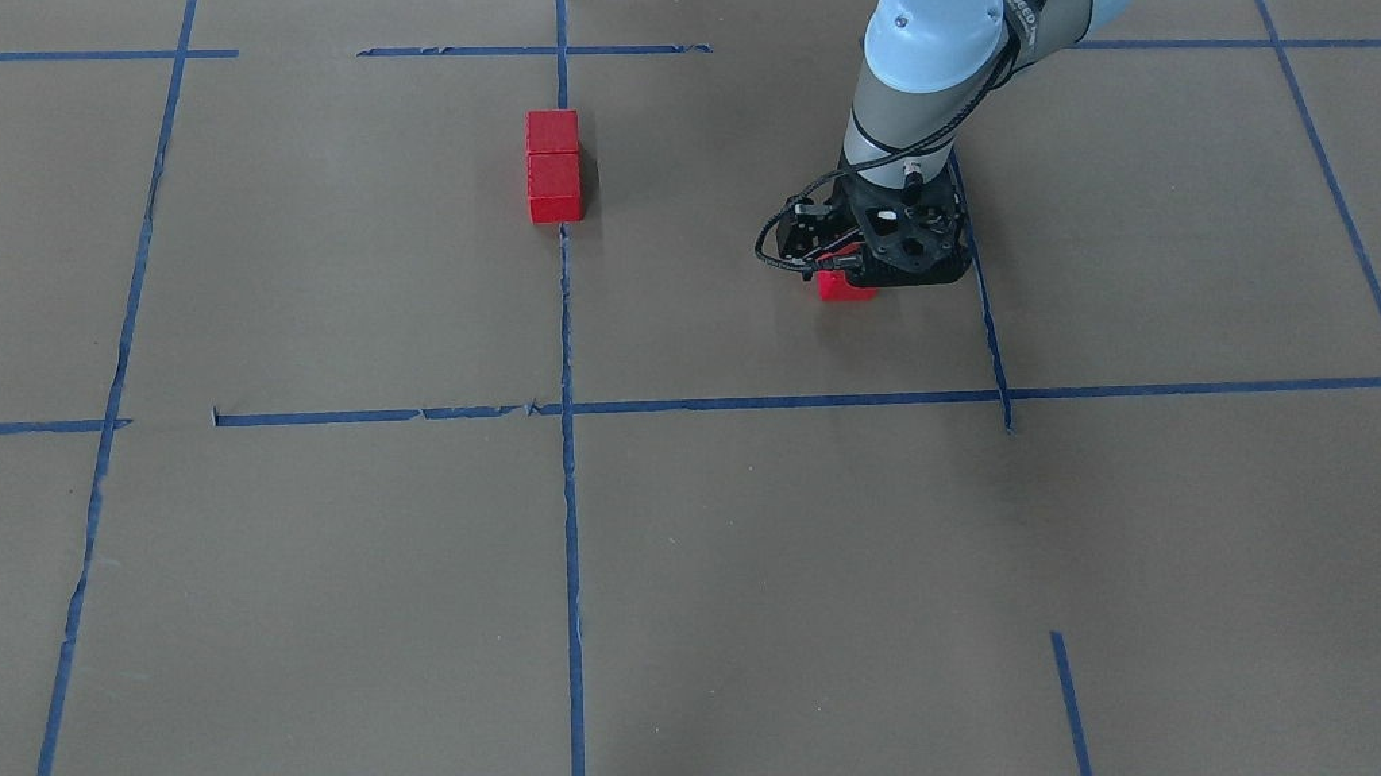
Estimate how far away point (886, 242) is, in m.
0.661
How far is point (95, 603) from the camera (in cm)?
75.3
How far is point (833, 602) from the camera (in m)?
0.777
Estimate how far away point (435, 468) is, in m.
0.808
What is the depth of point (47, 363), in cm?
83.6
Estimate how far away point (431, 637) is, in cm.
75.5
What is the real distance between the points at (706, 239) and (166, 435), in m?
0.519
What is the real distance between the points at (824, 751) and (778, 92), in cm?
62.5
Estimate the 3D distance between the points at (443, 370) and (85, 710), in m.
0.379
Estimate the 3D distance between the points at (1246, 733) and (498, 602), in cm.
61.3
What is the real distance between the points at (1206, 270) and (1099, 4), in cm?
44.5
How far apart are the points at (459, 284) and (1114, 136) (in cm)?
69.4
